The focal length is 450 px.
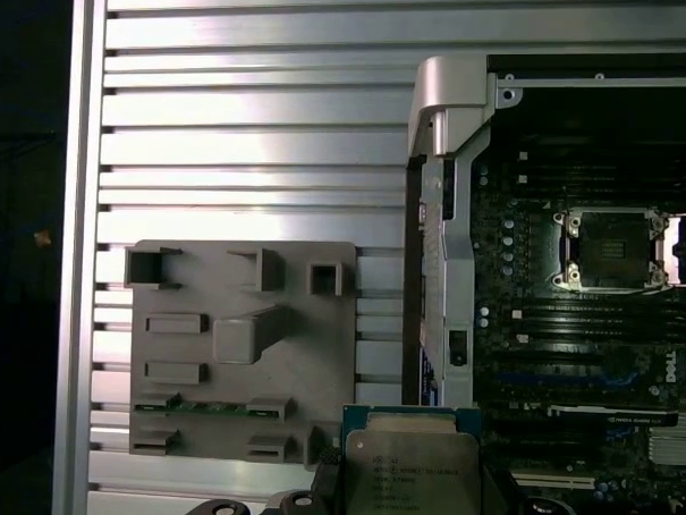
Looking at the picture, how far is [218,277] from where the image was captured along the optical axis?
0.430m

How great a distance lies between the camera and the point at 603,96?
26.2 centimetres

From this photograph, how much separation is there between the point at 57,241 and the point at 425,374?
4.315 feet

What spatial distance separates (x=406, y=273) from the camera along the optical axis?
404 mm

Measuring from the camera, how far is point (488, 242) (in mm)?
392

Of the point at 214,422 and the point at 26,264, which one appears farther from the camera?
the point at 26,264

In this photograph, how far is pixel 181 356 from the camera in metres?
0.430

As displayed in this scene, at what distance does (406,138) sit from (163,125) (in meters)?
0.242

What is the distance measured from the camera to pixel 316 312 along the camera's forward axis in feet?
1.379

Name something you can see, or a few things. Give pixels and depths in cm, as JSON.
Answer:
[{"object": "cpu", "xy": [409, 472], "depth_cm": 13.0}]

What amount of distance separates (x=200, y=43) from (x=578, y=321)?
0.444 metres

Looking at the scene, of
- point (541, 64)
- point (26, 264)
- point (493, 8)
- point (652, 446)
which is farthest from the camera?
point (26, 264)

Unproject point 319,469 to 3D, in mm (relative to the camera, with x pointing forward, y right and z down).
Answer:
(126, -7, 60)

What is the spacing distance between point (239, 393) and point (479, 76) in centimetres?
33.6

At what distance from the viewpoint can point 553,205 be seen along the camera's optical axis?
38.7 centimetres

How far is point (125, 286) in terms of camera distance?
39.8cm

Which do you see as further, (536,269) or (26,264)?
(26,264)

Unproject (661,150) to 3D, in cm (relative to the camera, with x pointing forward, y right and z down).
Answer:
(37.7, 27.3, -9.2)
